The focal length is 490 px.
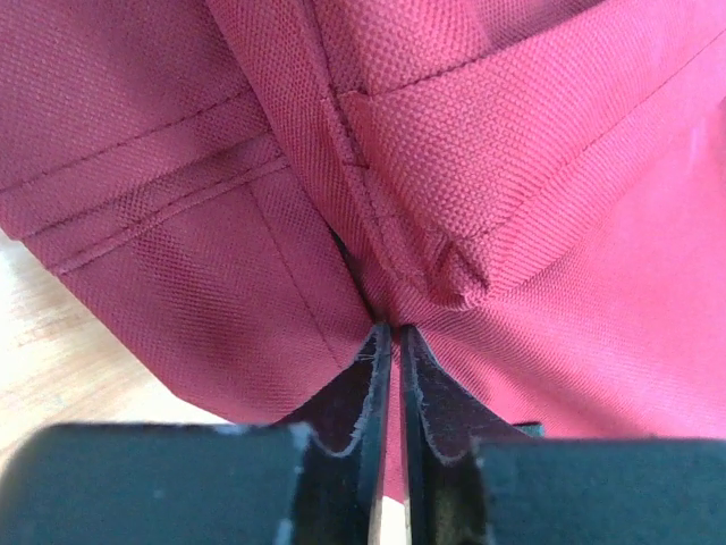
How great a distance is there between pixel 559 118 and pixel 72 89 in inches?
4.06

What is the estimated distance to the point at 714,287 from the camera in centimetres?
18.7

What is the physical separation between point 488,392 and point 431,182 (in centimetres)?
8.6

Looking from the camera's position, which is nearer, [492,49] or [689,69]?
[492,49]

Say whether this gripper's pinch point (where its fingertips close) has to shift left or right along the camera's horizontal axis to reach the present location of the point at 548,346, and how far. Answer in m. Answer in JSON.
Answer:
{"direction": "right", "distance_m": 0.043}

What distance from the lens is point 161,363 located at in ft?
0.424

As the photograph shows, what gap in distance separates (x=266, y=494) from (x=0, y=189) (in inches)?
4.29

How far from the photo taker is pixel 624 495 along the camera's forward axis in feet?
0.098

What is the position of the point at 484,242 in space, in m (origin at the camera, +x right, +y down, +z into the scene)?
(0.024, -0.006, 0.095)

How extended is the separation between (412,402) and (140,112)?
88 millimetres

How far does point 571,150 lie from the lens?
105 millimetres

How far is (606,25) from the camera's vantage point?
0.102m

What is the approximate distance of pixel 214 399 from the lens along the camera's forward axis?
0.136 meters

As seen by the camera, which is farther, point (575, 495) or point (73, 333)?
point (73, 333)

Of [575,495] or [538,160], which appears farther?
[538,160]

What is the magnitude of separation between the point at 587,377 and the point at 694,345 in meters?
0.065

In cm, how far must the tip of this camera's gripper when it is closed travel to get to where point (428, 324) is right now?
1.8

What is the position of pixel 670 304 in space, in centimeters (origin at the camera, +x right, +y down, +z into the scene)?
(11.2, 1.2, 16.9)

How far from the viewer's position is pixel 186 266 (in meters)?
0.126

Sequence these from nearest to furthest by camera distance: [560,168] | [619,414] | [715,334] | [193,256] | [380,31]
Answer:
[380,31]
[560,168]
[193,256]
[619,414]
[715,334]

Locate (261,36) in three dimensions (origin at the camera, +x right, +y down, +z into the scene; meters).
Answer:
(-0.020, -0.047, 0.100)

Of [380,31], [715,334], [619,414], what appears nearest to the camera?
[380,31]

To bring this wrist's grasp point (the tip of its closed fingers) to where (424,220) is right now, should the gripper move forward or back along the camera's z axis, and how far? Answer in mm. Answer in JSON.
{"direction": "back", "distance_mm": 54}

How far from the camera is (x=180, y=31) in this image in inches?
4.49

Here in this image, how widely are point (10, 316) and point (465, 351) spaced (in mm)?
123

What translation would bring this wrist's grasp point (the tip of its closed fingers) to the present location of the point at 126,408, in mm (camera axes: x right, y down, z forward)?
(-83, 23, 7)

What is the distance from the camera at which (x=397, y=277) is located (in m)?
0.116
